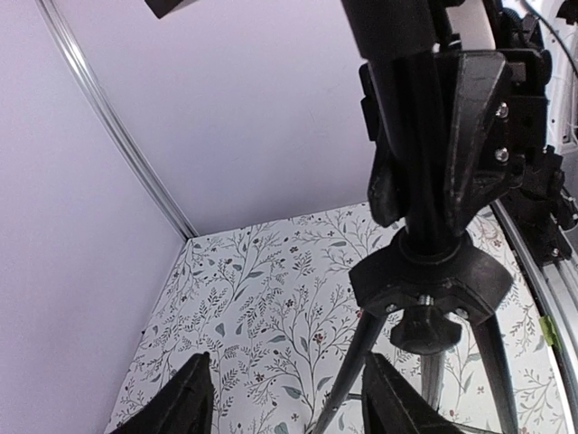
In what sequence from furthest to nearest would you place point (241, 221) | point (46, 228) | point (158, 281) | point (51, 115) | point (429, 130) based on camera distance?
point (241, 221) > point (158, 281) > point (51, 115) > point (46, 228) > point (429, 130)

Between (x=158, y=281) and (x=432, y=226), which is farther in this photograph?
(x=158, y=281)

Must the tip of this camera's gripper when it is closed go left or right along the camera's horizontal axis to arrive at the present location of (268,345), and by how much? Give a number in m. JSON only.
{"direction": "left", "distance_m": 0.028}

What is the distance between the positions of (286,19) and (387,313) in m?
0.516

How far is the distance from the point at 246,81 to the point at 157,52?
0.646ft

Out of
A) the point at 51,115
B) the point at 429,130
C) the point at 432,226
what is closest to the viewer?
the point at 429,130

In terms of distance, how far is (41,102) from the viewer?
0.452 meters

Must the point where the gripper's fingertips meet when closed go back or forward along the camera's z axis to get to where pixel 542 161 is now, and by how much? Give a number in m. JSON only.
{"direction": "forward", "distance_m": 0.029}

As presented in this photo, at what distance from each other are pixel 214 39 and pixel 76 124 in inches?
13.54

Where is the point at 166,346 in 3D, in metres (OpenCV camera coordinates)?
(-0.229, 0.256, 0.523)

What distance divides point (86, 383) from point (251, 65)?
672 mm

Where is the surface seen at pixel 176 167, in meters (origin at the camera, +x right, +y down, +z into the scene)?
(-0.262, -0.108, 0.701)

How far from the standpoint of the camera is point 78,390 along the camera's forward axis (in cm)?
40.2

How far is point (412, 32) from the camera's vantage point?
0.061 metres

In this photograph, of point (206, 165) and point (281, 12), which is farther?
point (206, 165)

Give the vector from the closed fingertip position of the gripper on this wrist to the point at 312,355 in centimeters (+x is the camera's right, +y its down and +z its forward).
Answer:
(3.7, 15.5, 32.0)

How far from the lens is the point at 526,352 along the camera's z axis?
28.0 cm

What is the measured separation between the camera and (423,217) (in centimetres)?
10.0

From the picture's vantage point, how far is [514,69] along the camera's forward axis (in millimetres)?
108

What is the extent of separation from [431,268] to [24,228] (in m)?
0.579

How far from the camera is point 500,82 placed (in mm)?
93

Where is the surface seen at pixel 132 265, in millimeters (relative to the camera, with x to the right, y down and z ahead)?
(-343, 117, 622)

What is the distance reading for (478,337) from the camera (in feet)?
0.364

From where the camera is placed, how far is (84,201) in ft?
1.750

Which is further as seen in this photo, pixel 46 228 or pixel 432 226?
pixel 46 228

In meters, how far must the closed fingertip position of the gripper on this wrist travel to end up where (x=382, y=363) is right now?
0.032

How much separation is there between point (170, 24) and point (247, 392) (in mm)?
654
